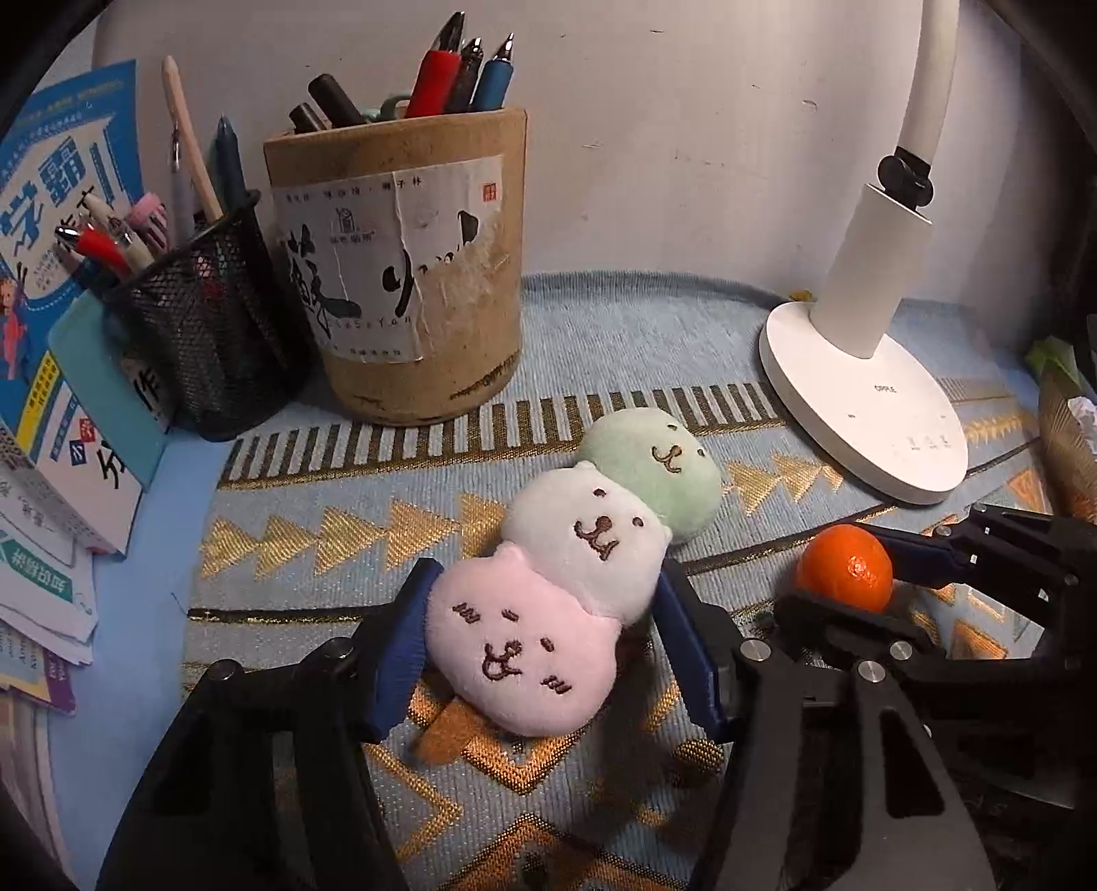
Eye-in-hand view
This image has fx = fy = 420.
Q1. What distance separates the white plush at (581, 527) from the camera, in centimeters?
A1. 10.9 centimeters

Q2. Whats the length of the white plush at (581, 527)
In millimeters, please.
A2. 47 millimeters

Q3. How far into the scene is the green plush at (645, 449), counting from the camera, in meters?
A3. 0.128 meters

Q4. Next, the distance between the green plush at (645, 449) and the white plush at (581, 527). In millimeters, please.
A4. 35 millimeters

